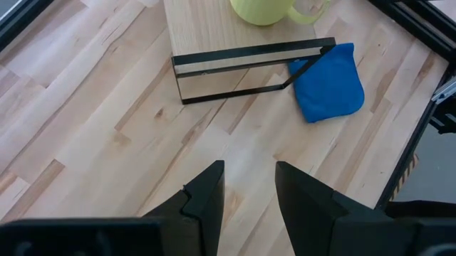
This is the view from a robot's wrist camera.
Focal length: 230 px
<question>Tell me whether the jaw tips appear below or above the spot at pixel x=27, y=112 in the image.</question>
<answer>below</answer>
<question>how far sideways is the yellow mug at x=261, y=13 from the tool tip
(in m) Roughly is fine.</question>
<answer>0.03 m to the right</answer>
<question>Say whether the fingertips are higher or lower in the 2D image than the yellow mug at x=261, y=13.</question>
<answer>lower</answer>
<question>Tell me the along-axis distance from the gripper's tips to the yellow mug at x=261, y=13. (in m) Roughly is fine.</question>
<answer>0.20 m</answer>
